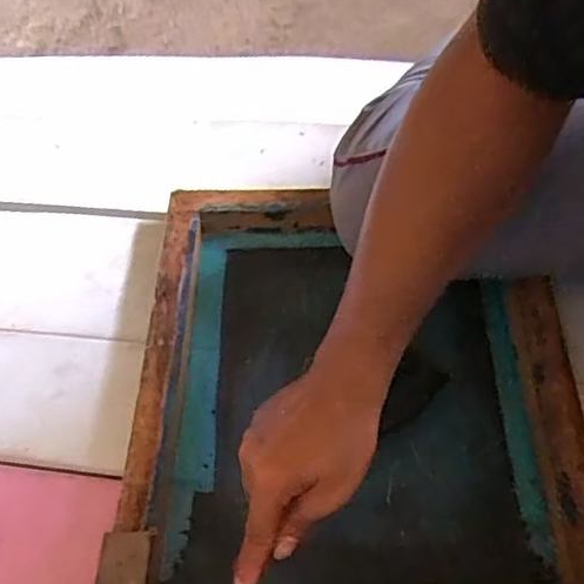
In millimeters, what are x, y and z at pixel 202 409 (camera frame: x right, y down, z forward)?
(-77, 102, 565)

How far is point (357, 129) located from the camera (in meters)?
0.574

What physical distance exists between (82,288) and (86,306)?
20 millimetres

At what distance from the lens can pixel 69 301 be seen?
651 mm

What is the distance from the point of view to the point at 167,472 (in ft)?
1.702

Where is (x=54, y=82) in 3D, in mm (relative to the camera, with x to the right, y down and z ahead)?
(-295, -256, 848)

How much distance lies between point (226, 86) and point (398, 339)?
48.5 centimetres

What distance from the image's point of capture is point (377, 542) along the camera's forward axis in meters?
0.511

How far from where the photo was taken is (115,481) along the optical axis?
53.5cm

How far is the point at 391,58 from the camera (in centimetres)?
85.2

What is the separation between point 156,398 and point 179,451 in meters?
0.049

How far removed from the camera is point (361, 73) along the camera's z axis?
824 mm

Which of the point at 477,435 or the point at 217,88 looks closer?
the point at 477,435

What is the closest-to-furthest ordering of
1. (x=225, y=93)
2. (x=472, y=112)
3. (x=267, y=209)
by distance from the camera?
(x=472, y=112) → (x=267, y=209) → (x=225, y=93)

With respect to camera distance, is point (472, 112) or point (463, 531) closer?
point (472, 112)

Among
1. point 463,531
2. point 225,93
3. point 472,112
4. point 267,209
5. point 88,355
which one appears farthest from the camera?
point 225,93

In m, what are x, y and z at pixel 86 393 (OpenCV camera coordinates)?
(-0.183, 0.091, 0.582)

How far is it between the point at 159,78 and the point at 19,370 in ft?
1.346

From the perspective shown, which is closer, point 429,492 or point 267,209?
point 429,492

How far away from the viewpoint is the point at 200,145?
30.62 inches

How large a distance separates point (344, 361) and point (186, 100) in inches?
18.85

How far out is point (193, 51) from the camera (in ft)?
2.951

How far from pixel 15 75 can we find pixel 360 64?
1.412 feet
